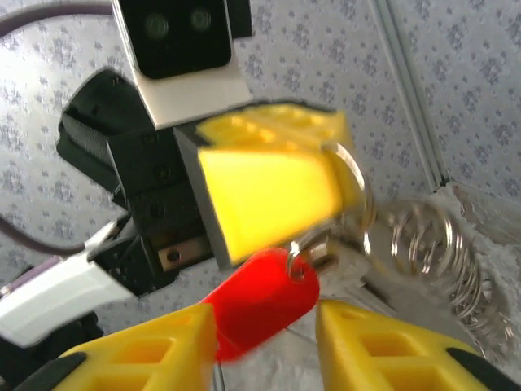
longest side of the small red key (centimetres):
3.4
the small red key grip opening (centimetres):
2.1
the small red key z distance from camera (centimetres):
8.9
